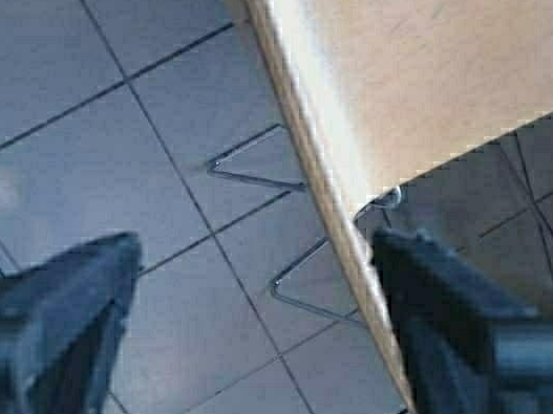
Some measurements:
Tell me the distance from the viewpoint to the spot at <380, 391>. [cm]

140.7

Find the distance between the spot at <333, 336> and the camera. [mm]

1321

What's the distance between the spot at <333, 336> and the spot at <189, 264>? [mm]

326

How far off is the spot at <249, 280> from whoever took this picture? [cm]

122.6

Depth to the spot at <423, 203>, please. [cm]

128.3

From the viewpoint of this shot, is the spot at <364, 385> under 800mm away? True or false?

false

